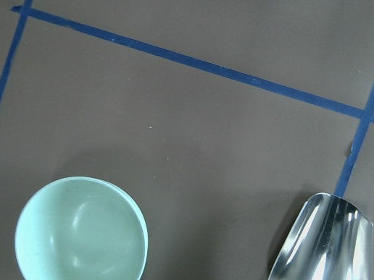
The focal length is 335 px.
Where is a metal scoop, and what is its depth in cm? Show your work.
Pixel: (322, 258)
Edge pixels: (279, 251), (371, 258)
Size in the image = √((371 - 279)² + (258 - 251)²) = 92 px
Real size ≈ 9.5 cm
Depth = focal length × real size / size in the image = 335 × 9.5 / 92 = 34.6 cm
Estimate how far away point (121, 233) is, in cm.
37.4
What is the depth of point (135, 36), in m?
0.375
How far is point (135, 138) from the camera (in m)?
0.376
